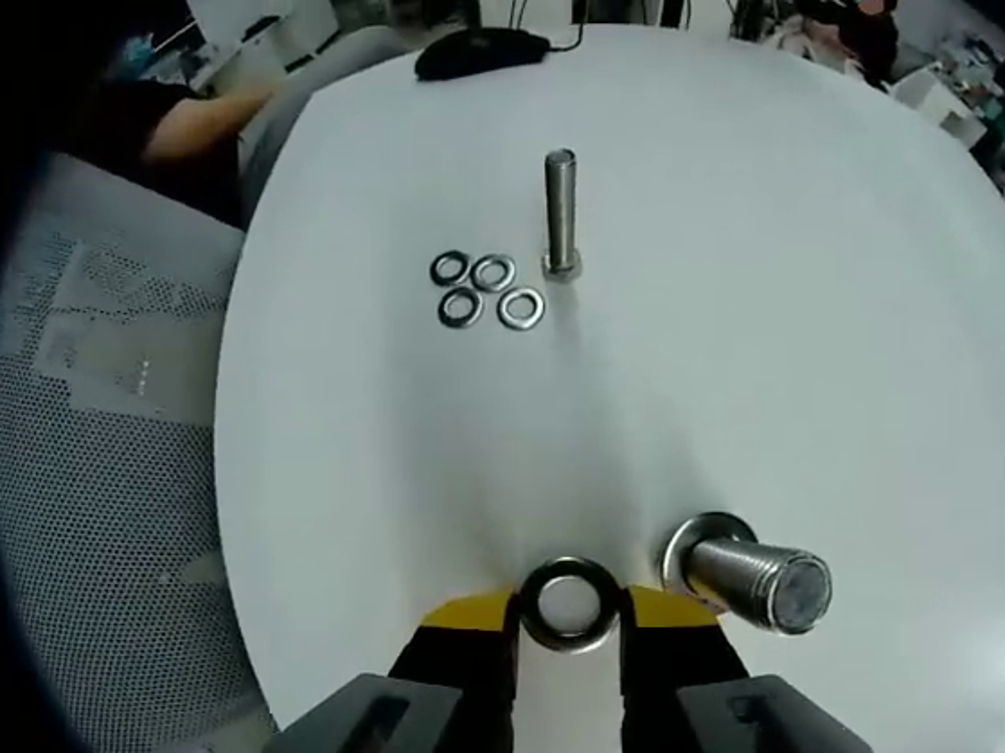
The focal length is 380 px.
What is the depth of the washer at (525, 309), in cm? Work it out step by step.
Real size ≈ 1.7 cm
Edge pixels: (498, 309), (543, 309)
Apparent size = 543 - 498 = 45 px
Depth = focal length · real size / apparent size = 380 · 1.7 / 45 = 14.4 cm
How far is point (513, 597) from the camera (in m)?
0.104
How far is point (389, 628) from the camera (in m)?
0.114
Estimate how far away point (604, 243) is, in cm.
14.7
